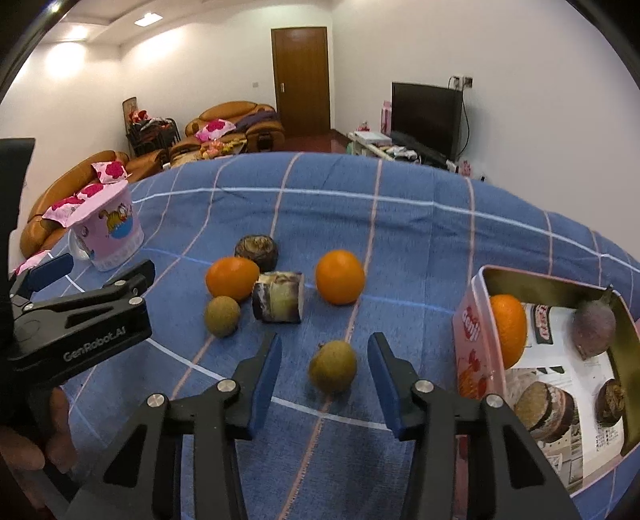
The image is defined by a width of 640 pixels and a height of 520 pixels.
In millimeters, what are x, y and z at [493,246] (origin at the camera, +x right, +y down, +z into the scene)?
(146, -25, 174)

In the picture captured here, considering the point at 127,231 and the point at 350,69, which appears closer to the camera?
the point at 127,231

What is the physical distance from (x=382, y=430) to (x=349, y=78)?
3.691 metres

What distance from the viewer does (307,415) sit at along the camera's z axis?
119 mm

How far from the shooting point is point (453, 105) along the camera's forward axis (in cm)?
95.7

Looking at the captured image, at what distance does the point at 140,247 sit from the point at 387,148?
68.34 inches

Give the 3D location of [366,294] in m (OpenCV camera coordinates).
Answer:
(0.033, 0.014, 0.182)

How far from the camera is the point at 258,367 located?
0.283ft

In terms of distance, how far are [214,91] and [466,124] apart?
12.077ft

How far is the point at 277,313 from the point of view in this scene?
0.495 ft

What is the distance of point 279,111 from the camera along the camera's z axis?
10.895ft

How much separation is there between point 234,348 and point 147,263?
8.3cm

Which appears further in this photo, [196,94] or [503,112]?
[196,94]

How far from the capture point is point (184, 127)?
9.826 ft

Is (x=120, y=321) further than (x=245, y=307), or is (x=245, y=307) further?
(x=245, y=307)

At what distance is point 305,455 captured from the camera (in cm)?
10.2

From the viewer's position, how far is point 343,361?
121 millimetres
